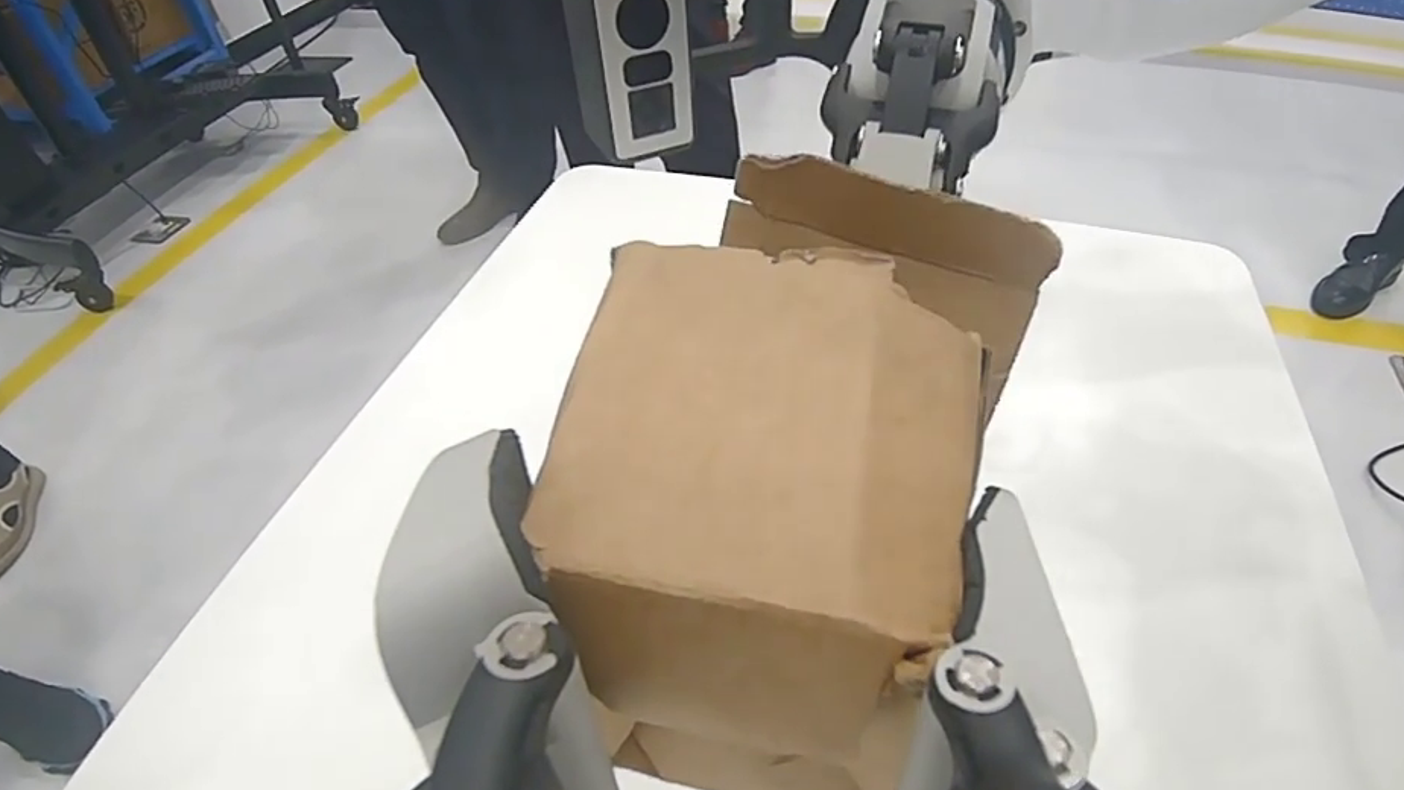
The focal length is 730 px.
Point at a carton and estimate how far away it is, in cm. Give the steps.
Pixel: (754, 496)
Endpoints: (559, 417), (960, 531)
Size in the image = sqrt((960 - 559)^2 + (531 - 417)^2) = 417 px
Real size: about 6.3 cm
Distance = focal length * real size / size in the image = 730 * 6.3 / 417 = 11.0 cm
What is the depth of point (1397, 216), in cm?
138.7
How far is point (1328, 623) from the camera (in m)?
0.365
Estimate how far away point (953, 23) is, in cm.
20.8
